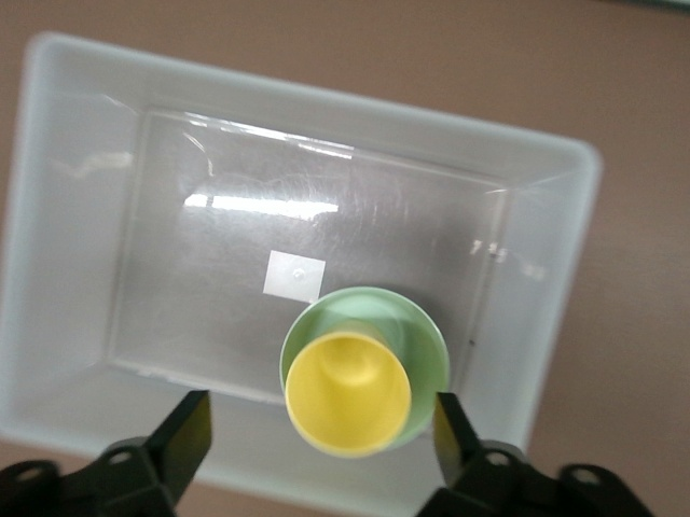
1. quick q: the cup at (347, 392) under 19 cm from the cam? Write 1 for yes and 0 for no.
0
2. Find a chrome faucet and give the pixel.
There isn't a chrome faucet in this view.
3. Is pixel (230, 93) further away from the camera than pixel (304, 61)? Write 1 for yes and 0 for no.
0
